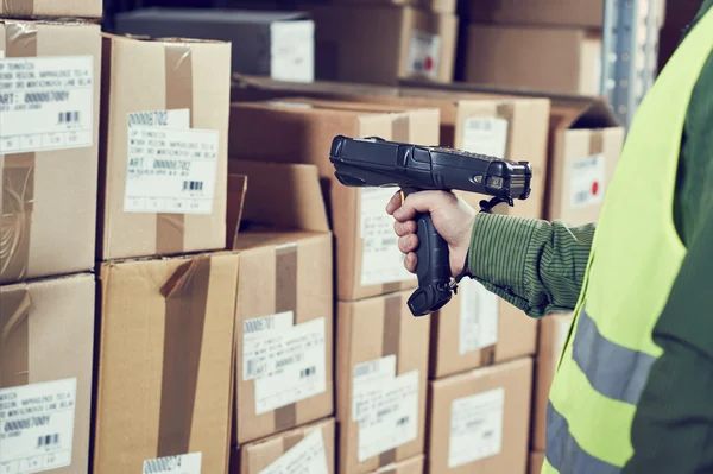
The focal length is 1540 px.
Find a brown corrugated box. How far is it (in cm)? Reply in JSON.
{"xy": [283, 299], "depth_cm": 211.5}
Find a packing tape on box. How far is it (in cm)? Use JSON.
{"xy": [175, 100], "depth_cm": 192.9}
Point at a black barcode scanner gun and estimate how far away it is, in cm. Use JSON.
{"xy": [429, 176], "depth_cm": 188.8}
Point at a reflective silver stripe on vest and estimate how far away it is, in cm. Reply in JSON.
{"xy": [610, 362], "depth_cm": 143.5}
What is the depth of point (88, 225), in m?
1.869
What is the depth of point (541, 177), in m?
2.537
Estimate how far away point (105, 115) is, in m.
1.880
